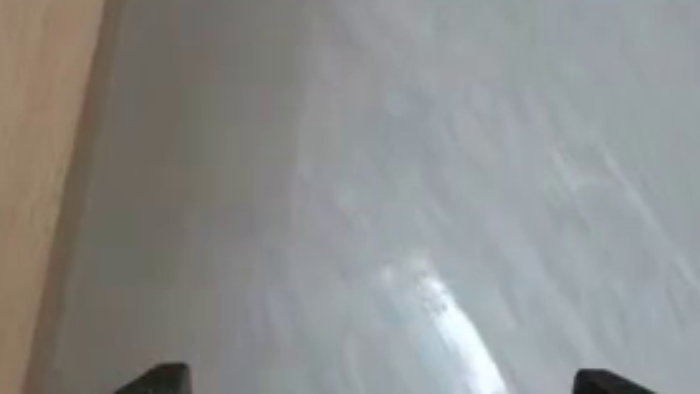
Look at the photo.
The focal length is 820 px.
The range offset of the spot at pixel (668, 74) beyond the spot at pixel (82, 84) is 17.3cm.
The camera sees the spot at pixel (39, 82) at a depth of 16.8cm.
The spot at pixel (355, 289) sits 31.3cm from the camera.
